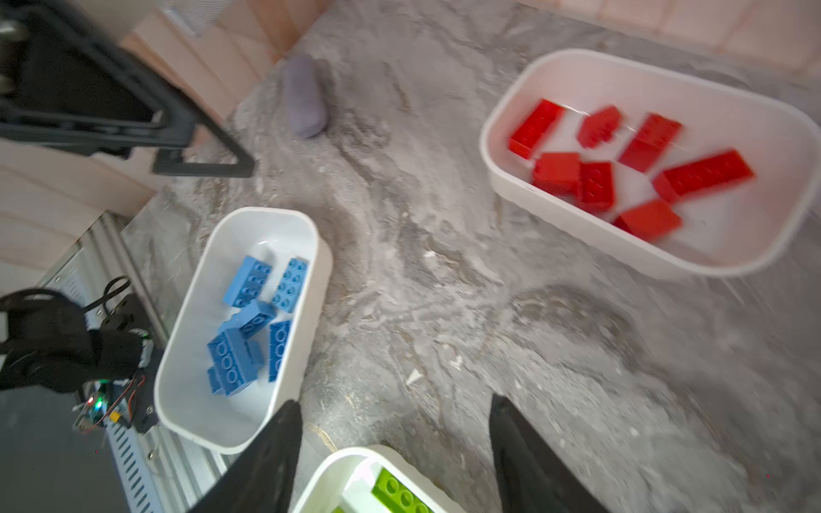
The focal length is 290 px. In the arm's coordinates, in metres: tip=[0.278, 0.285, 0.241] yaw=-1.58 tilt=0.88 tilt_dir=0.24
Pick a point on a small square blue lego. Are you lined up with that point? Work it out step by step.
Small square blue lego: at (289, 289)
Spot straight below the gripper: (450, 386)
Gap right in the image ~ -0.198 m
Gap up in the image ~ 0.108 m
Image right, in the arm's axes = (cos(yaw), sin(yaw)) = (cos(-1.58), sin(-1.58)) = (-0.009, -1.000)
Image up, in the arm's axes = (-sin(yaw), cos(yaw)) = (1.000, -0.009)
Move = gap right * image right + gap up * image up = -0.198 * (-0.009, -1.000) + 0.108 * (1.000, -0.009) = (0.110, 0.197) m
Target = tip + move = (0.278, 0.285) + (0.110, 0.197) = (0.388, 0.482) m
Distance to move = sqrt(0.110**2 + 0.197**2) = 0.226 m
Lined up (within 0.02 m)? 0.226 >= 0.02, so no
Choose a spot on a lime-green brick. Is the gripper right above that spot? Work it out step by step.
Lime-green brick: at (394, 496)
Spot straight below the gripper: (450, 386)
Gap right in the image ~ -0.058 m
Gap up in the image ~ -0.089 m
Image right, in the arm's axes = (cos(yaw), sin(yaw)) = (cos(-1.58), sin(-1.58)) = (-0.009, -1.000)
Image up, in the arm's axes = (-sin(yaw), cos(yaw)) = (1.000, -0.009)
Move = gap right * image right + gap up * image up = -0.058 * (-0.009, -1.000) + (-0.089) * (1.000, -0.009) = (-0.088, 0.059) m
Target = tip + move = (0.278, 0.285) + (-0.088, 0.059) = (0.190, 0.344) m
Distance to move = sqrt((-0.088)**2 + 0.059**2) = 0.106 m
Lined up (within 0.02 m)? 0.106 >= 0.02, so no
